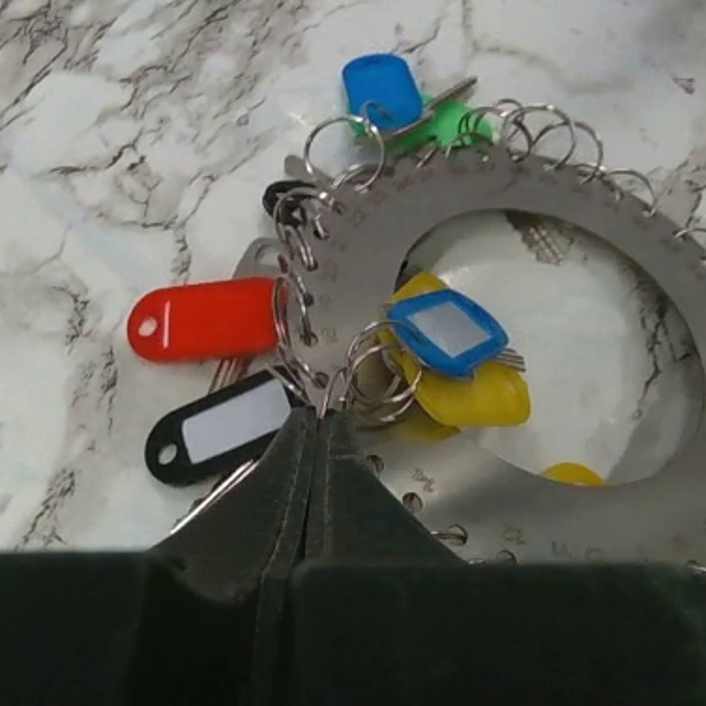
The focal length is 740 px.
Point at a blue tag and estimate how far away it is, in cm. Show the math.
Pixel: (442, 326)
Edge pixels: (413, 295), (480, 362)
Apparent size = sqrt((480 - 413)^2 + (362 - 295)^2) = 95 px
Real size ≈ 2.3 cm
Depth = focal length * real size / apparent size = 740 * 2.3 / 95 = 17.9 cm
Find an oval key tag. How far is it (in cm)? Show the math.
Pixel: (225, 429)
Edge pixels: (206, 397), (238, 465)
Apparent size = sqrt((238 - 206)^2 + (465 - 397)^2) = 75 px
Real size ≈ 2.1 cm
Depth = focal length * real size / apparent size = 740 * 2.1 / 75 = 20.7 cm
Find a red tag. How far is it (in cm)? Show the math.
Pixel: (218, 319)
Edge pixels: (199, 283), (204, 358)
Apparent size = sqrt((204 - 199)^2 + (358 - 283)^2) = 75 px
Real size ≈ 2.1 cm
Depth = focal length * real size / apparent size = 740 * 2.1 / 75 = 20.7 cm
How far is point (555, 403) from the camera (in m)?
0.211
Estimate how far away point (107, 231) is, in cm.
22.3
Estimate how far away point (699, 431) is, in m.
0.192
